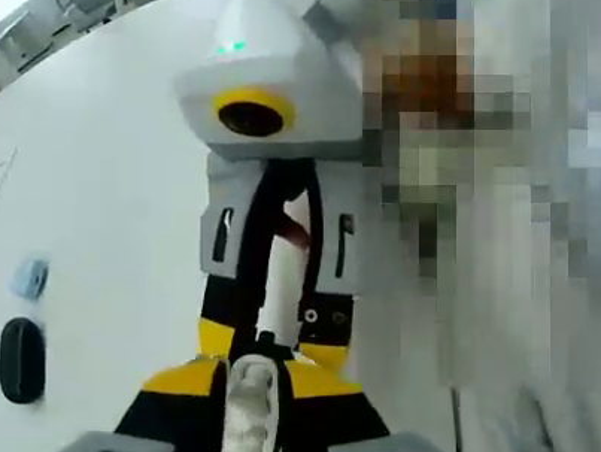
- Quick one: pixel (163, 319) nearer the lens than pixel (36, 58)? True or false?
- true
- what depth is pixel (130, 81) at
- 39.6 cm
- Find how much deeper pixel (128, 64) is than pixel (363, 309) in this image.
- 21.3 cm
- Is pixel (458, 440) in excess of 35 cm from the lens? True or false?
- false
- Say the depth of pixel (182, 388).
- 8.2 cm
